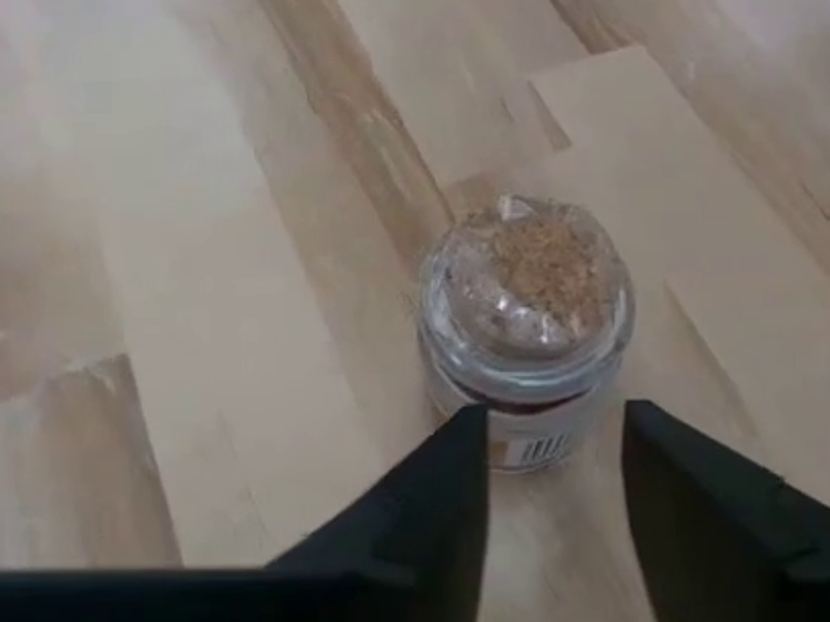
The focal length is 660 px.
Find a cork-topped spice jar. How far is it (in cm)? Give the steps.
Position in the image: (527, 293)
Edges: (420, 333), (629, 333)
Apparent size = 629 − 420 = 209 px
Real size ≈ 3.6 cm
Distance from the camera = focal length × real size ÷ apparent size = 660 × 3.6 ÷ 209 = 11.4 cm
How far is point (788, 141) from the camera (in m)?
0.209
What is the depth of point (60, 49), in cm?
20.7
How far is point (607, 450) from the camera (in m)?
0.160
